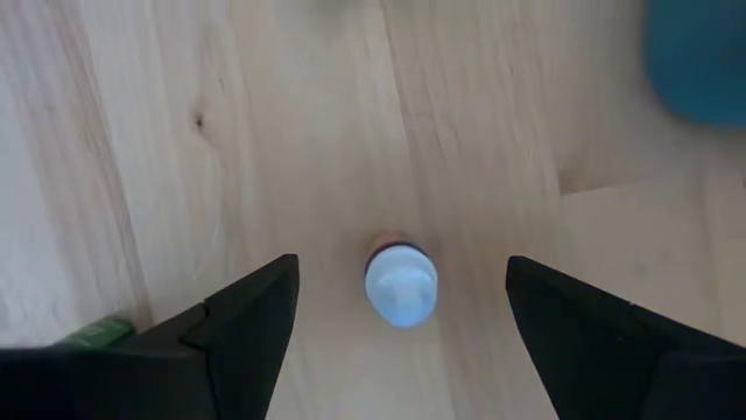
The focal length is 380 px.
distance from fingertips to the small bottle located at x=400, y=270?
Approximately 0.9 inches.
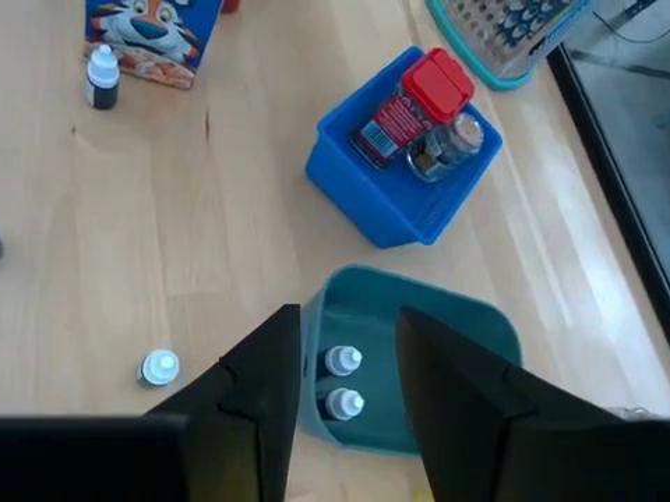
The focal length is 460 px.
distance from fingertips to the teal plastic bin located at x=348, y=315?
Approximately 8.5 inches.
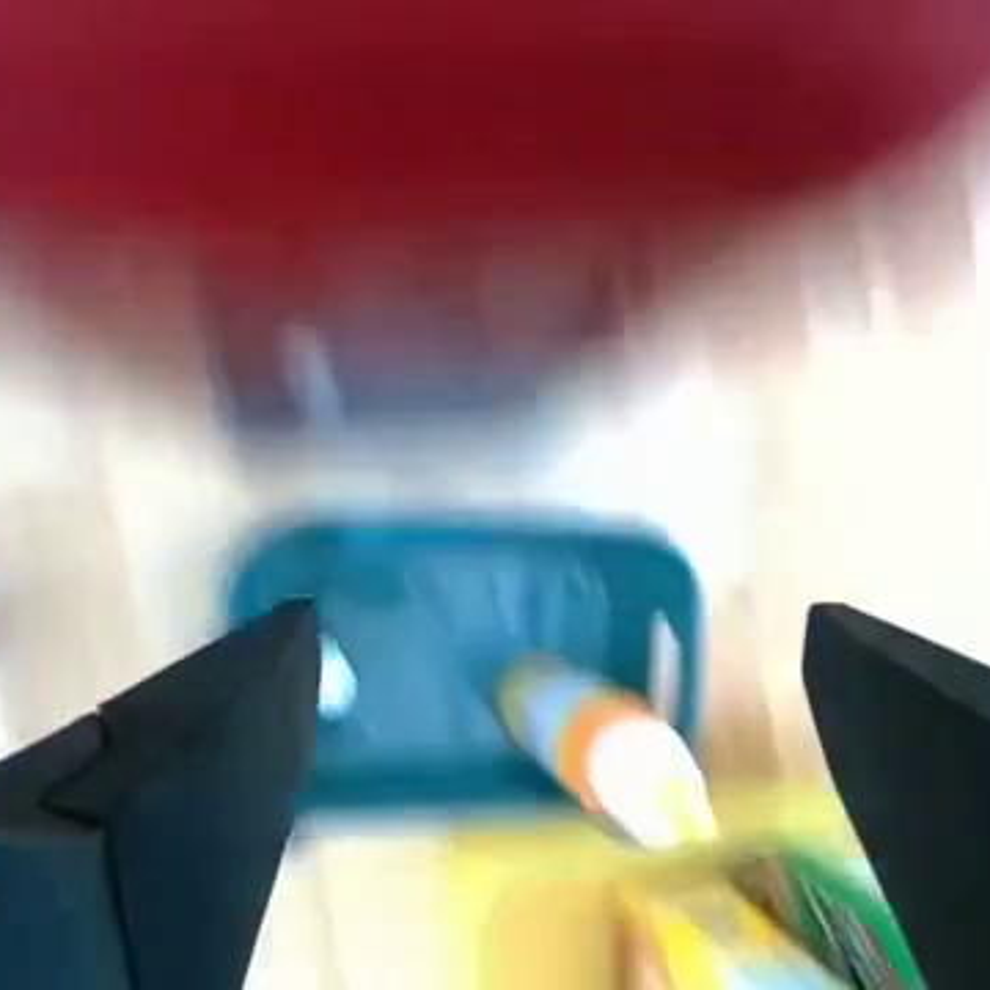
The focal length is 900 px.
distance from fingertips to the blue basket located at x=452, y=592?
Approximately 9.0 inches.
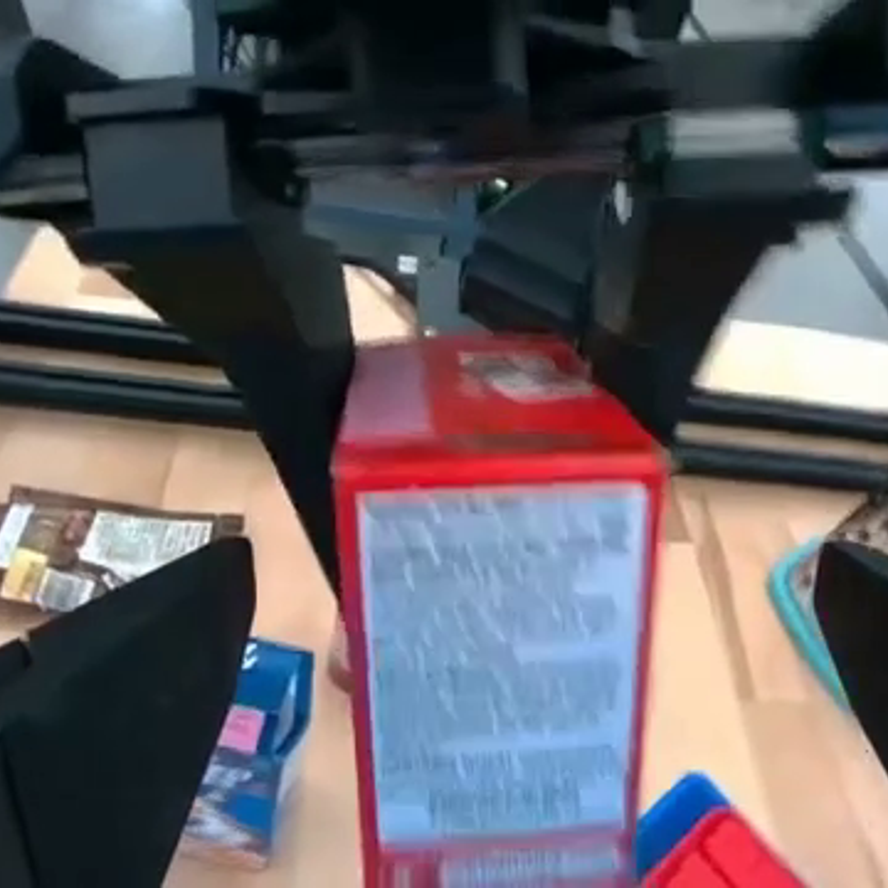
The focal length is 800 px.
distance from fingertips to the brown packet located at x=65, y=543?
Approximately 14.6 inches.
